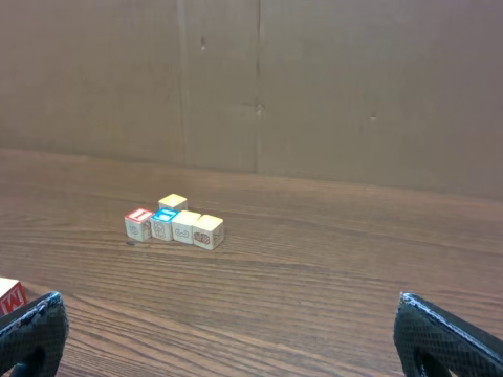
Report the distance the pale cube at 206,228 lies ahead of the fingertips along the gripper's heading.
about 0.289 meters
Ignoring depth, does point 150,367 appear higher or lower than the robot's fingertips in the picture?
lower
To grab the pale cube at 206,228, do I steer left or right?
left
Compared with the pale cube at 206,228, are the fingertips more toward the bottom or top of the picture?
bottom
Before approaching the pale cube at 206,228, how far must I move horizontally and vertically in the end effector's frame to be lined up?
left 0.029 meters, then down 0.150 meters
